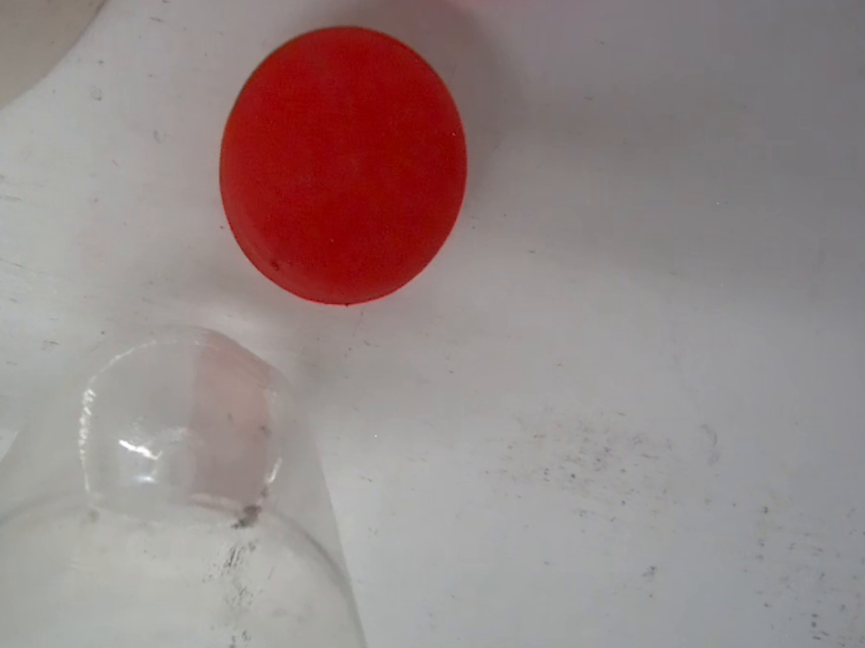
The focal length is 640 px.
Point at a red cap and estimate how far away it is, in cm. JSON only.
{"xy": [341, 169], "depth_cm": 16.7}
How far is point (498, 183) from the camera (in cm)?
19.9
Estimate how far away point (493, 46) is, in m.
0.192
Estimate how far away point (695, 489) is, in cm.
22.4
